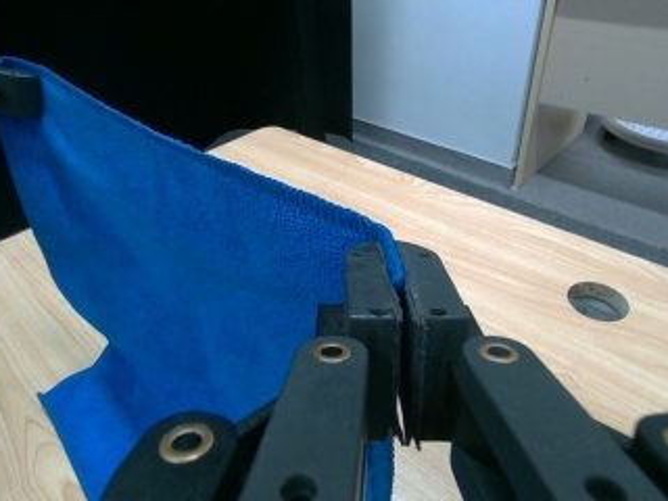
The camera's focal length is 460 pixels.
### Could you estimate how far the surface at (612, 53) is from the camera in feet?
About 4.1 feet.

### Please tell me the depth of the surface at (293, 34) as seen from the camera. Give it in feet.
About 4.7 feet.

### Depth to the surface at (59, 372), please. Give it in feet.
Around 1.2 feet.

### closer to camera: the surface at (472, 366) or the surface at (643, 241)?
The surface at (472, 366) is in front.

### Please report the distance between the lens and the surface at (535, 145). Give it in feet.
Looks like 5.1 feet.

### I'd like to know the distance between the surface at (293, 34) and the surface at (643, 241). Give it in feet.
That's roughly 4.1 feet.

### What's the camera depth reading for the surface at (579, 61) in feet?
The surface at (579, 61) sits about 4.3 feet away.

